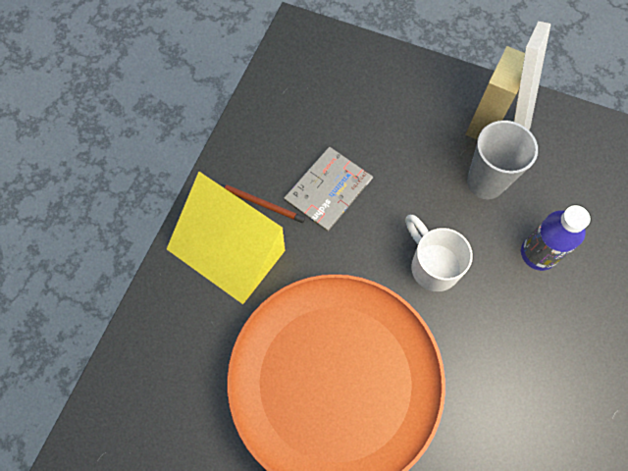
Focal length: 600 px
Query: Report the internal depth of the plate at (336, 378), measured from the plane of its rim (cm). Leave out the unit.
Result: 2.8
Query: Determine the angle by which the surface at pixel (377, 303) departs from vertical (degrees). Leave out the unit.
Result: 61
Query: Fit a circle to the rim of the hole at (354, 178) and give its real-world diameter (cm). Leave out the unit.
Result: 1.2
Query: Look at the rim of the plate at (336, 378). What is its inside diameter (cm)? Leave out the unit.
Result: 27.1
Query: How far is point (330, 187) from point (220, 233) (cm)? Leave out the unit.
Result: 18.2
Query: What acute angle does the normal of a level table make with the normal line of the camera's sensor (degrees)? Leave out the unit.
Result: 21
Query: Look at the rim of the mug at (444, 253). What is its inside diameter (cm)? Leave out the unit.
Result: 7.0
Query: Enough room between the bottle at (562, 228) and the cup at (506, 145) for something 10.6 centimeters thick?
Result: No
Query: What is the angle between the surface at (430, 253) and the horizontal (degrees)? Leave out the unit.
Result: 0
